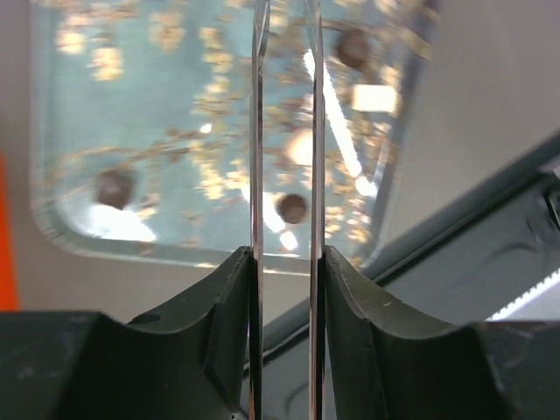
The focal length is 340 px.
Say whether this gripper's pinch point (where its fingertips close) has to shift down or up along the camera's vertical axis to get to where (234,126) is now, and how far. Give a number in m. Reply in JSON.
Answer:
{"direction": "up", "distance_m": 0.092}

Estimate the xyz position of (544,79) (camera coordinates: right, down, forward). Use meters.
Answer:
(0.267, -0.135, 0.347)

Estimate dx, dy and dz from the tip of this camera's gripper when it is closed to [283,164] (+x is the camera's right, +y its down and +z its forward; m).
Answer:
(-0.002, -0.061, 0.165)

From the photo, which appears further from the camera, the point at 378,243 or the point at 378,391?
the point at 378,243

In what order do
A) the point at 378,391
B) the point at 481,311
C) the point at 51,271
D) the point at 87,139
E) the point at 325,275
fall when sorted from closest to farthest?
the point at 378,391, the point at 325,275, the point at 87,139, the point at 51,271, the point at 481,311

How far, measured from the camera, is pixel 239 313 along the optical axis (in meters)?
0.107

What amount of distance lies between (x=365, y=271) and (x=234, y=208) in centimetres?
15.8

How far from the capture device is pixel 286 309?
35.9 centimetres

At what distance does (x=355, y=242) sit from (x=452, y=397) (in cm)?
31.9

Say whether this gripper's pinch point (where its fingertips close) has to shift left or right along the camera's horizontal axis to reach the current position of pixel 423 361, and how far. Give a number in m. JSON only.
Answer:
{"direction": "right", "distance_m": 0.017}

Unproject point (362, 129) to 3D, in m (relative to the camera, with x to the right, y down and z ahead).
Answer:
(0.073, -0.076, 0.321)

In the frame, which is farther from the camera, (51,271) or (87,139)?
(51,271)

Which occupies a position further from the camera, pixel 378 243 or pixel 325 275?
pixel 378 243

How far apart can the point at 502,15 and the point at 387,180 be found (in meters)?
0.190

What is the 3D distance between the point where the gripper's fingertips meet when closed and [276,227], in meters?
0.180

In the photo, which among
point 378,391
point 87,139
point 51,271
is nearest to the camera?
point 378,391

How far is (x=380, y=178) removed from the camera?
0.337 metres

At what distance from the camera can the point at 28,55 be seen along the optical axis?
0.858 feet

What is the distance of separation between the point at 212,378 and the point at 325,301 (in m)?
0.063

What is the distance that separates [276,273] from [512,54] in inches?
12.56

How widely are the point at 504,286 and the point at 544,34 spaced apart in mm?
270

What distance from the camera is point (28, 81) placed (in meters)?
0.266

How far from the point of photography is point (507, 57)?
0.334 meters

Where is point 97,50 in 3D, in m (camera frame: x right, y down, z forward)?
(-0.147, -0.126, 0.267)

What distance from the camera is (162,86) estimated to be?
28.1 centimetres

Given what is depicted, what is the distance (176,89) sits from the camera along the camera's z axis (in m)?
0.283

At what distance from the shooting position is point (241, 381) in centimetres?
11.3
